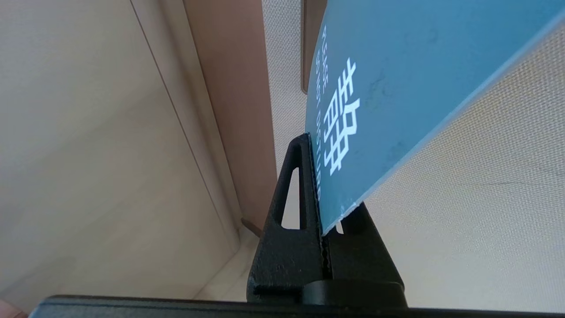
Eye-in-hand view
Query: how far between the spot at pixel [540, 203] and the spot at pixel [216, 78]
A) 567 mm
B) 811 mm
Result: A
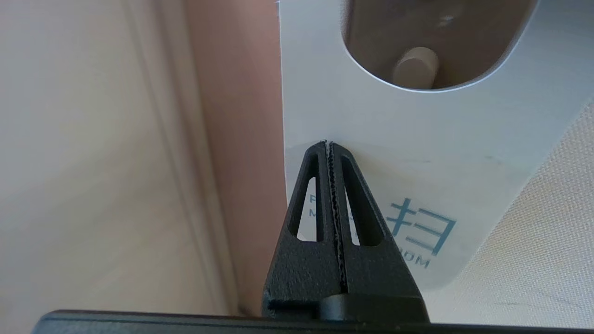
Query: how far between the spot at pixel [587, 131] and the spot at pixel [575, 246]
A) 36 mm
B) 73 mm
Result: B
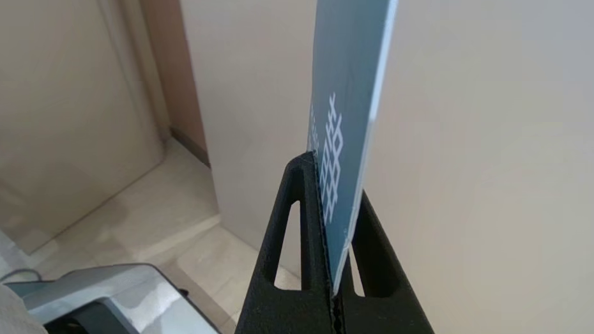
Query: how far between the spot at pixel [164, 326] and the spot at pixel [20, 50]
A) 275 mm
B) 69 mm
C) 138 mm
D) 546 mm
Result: D
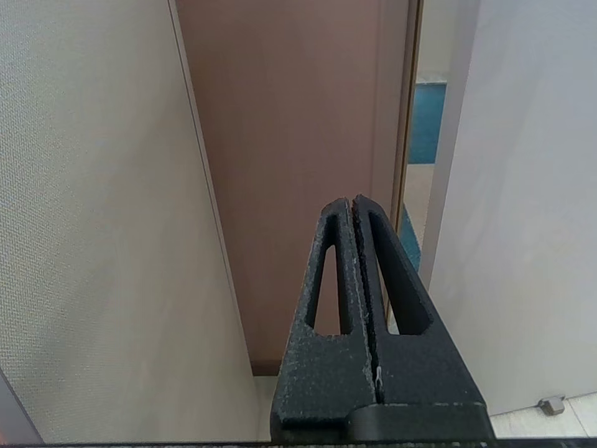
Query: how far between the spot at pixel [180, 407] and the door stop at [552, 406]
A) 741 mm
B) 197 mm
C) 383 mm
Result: A
